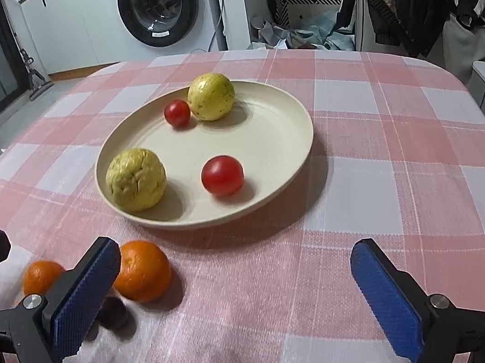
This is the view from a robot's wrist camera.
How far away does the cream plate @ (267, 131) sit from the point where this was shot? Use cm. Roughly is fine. Roughly 26 centimetres.
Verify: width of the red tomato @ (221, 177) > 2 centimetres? Yes.
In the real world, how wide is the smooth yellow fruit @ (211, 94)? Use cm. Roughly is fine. Roughly 5 centimetres.
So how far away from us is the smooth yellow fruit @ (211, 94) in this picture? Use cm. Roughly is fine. Roughly 26 centimetres.
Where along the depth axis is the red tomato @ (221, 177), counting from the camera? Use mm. Roughly 195 millimetres.
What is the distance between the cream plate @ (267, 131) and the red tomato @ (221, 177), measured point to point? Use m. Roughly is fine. Roughly 0.09 metres.
